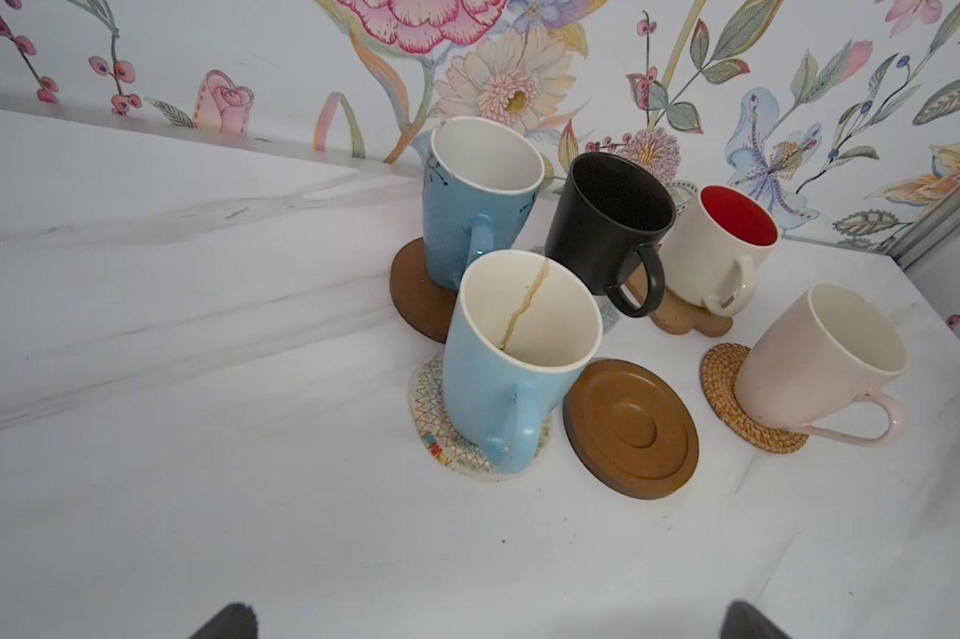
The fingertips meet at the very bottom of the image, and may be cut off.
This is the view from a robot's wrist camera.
Say how far the tool tip is from the dark brown disc coaster @ <626, 418>. Give it in centimetres.
29.5 cm
Relative to where the hand is now, is the pale pink cup @ <825, 356> left or right?
Right
Quick check: fingertips to the pale pink cup @ <825, 356>, along the approach axis, how far? Give it in centimetres.
23.7 cm
